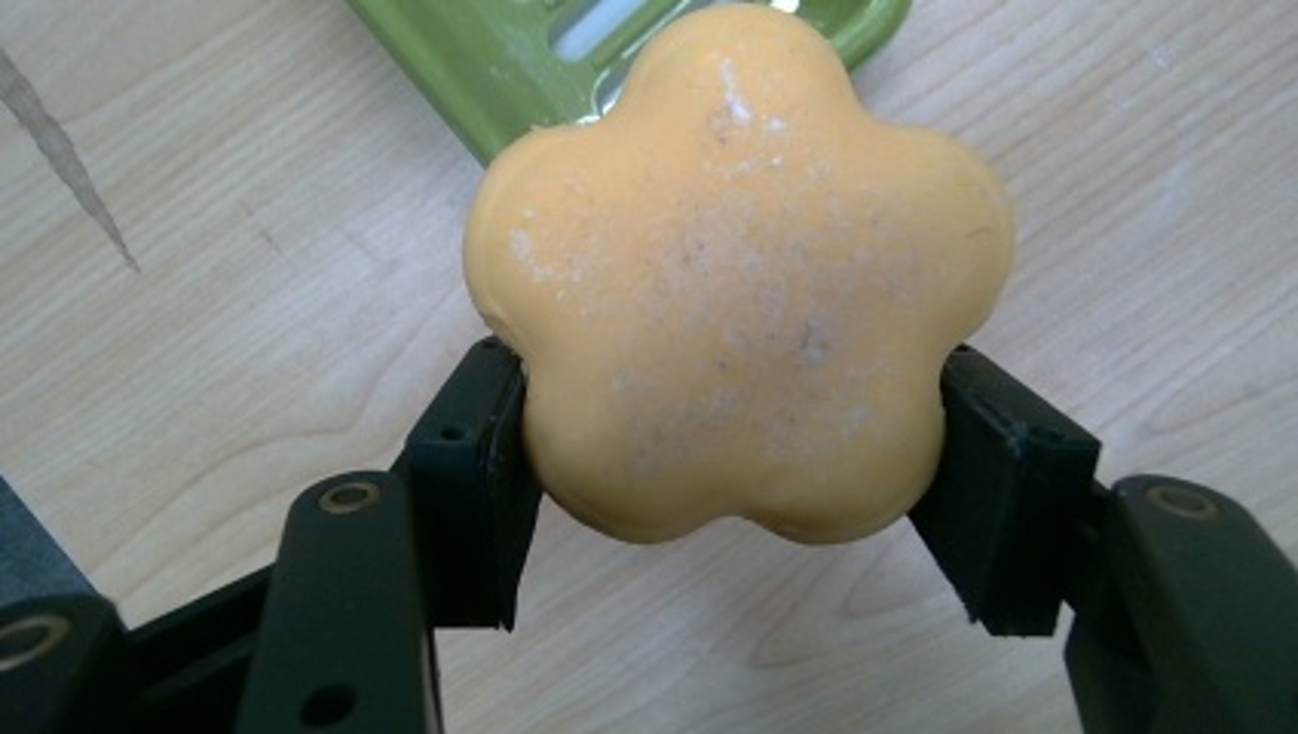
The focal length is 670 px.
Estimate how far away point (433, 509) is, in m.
0.07
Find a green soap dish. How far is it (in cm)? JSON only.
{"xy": [515, 65], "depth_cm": 14.9}
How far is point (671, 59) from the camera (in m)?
0.08
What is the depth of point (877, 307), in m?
0.07
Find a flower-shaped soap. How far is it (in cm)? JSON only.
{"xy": [742, 246], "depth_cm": 7.3}
